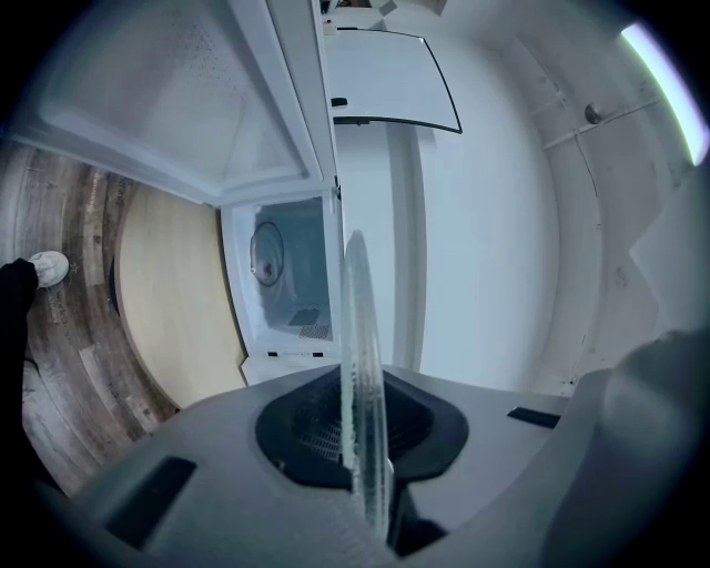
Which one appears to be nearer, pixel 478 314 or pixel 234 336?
pixel 234 336

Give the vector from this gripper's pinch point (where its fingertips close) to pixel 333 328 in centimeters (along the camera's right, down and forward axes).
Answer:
(-5.3, 3.9, 21.0)

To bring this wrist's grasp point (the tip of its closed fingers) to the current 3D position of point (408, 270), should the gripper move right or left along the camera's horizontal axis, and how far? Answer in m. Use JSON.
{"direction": "right", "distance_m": 0.334}

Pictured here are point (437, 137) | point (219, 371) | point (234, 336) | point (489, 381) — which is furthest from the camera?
point (489, 381)

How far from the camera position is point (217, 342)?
0.267m

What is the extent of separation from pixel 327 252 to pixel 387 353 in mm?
1048

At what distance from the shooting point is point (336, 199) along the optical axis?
264mm

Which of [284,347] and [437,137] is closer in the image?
[284,347]

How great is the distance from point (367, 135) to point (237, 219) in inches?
44.40

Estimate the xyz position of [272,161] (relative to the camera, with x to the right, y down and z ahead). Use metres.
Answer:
(-0.105, -0.152, 0.170)

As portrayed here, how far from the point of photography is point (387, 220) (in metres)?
1.010

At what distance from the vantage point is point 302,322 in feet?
1.359

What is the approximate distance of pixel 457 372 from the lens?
1.049 metres

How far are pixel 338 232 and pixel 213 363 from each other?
34.4cm

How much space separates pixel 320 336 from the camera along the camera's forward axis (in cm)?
34.7

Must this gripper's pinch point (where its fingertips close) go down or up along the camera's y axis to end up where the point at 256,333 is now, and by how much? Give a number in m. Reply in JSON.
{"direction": "down", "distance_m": 0.064}

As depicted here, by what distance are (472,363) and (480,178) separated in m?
1.330

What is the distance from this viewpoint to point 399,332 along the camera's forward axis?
1.108 meters

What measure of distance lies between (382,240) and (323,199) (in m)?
0.803

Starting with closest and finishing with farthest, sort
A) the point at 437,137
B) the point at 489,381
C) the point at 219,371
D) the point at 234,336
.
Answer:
the point at 219,371, the point at 234,336, the point at 437,137, the point at 489,381

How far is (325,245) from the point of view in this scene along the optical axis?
282 millimetres

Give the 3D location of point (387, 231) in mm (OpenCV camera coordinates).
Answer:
(199, -321, 1019)

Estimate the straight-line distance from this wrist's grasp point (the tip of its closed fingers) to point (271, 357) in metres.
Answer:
0.322

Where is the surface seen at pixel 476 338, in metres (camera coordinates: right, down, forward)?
(0.864, 0.409, 1.016)

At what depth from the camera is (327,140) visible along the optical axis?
137mm

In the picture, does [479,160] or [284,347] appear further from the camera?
[479,160]

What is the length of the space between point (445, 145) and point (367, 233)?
30.84 inches
